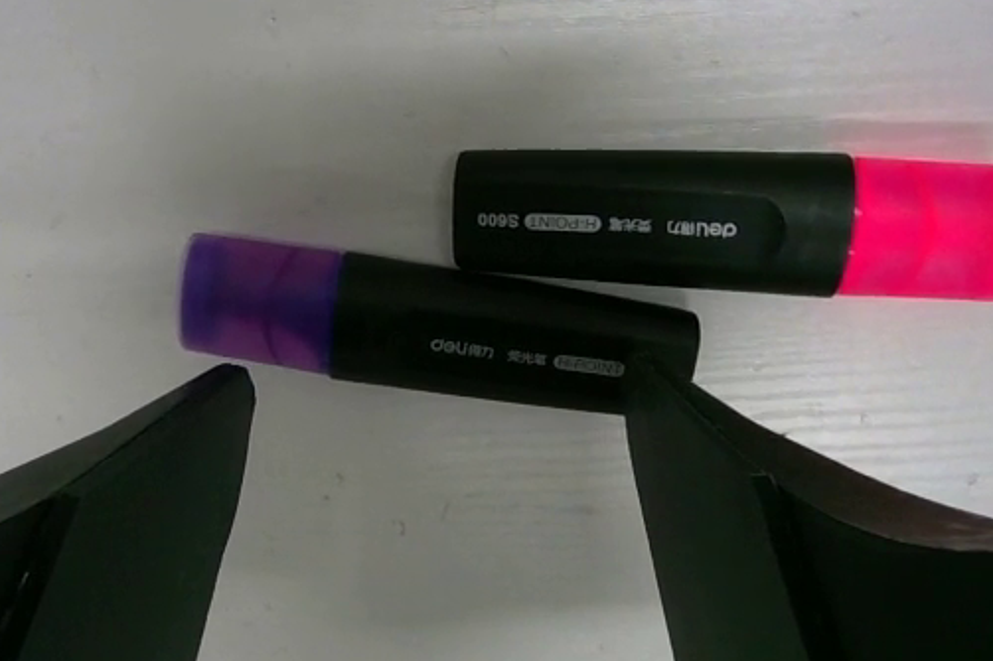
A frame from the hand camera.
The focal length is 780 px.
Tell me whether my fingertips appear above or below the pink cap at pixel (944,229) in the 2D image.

below

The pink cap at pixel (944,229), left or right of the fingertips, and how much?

right by 0.091 m

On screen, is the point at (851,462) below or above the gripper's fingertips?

below

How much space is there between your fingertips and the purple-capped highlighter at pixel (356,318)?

0.020 m

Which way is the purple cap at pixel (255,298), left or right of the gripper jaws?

left

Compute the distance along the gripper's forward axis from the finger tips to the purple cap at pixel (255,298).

0.016 m

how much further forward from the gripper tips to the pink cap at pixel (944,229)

0.014 m

